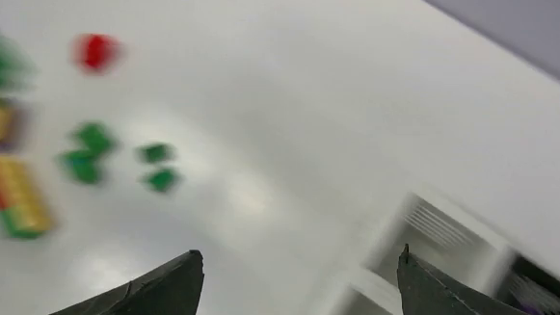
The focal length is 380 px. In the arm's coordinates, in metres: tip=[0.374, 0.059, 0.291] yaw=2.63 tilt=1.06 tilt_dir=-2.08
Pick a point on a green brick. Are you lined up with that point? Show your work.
Green brick: at (93, 135)
Going straight down, the gripper lands at: (310, 275)
Gap right in the image ≈ -0.253 m
Gap up in the image ≈ 0.159 m
Image right, in the arm's axes = (cos(yaw), sin(yaw)) = (cos(2.63), sin(2.63)) = (-0.872, 0.490)
Image up, in the arm's axes = (-sin(yaw), cos(yaw)) = (-0.490, -0.872)
Move = gap right × image right + gap up × image up = -0.253 × (-0.872, 0.490) + 0.159 × (-0.490, -0.872) = (0.143, -0.263) m
New position = tip + move = (0.374, 0.059) + (0.143, -0.263) = (0.517, -0.204) m
Length of the move = √(0.143² + (-0.263)²) = 0.299 m
Lined up (within 0.02 m)? 0.299 ≥ 0.02, so no
